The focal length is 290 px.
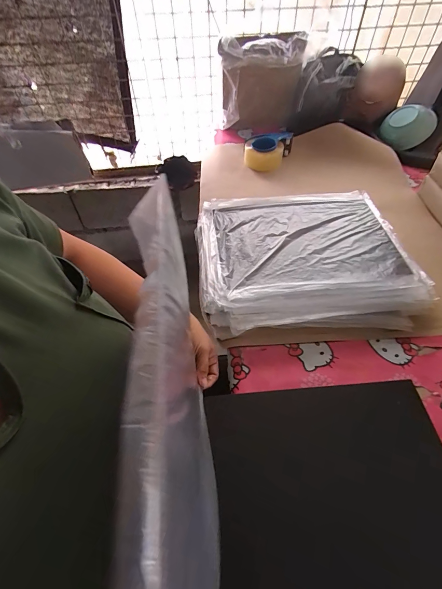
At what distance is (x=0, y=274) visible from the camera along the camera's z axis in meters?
0.200

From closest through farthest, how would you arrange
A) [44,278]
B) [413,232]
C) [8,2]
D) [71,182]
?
1. [44,278]
2. [413,232]
3. [8,2]
4. [71,182]

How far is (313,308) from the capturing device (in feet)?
1.798

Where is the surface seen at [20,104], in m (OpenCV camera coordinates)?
(-0.688, -0.653, 1.007)

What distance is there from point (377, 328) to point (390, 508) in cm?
28.3

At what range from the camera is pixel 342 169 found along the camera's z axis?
0.942 metres

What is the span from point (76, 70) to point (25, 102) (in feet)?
0.676

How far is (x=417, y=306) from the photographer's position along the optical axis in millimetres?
561

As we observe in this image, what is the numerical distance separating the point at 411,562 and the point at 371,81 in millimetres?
1249

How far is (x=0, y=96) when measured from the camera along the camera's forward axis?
984 millimetres

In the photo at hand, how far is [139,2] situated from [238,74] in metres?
0.339

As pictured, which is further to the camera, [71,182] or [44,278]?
[71,182]

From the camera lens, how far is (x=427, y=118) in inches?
35.38

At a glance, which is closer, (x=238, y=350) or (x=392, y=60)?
(x=238, y=350)

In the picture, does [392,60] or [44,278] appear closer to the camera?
[44,278]

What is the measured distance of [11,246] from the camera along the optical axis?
220 mm

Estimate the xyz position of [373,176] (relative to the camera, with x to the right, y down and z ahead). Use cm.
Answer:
(47.7, -36.8, 90.6)

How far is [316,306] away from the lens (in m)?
0.549

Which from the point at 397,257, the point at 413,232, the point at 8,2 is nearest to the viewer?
the point at 397,257

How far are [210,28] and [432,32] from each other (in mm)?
764

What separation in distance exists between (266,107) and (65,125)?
708mm

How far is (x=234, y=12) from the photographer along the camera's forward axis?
2.916 ft

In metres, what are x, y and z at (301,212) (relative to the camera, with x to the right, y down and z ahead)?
(0.191, -0.191, 0.685)
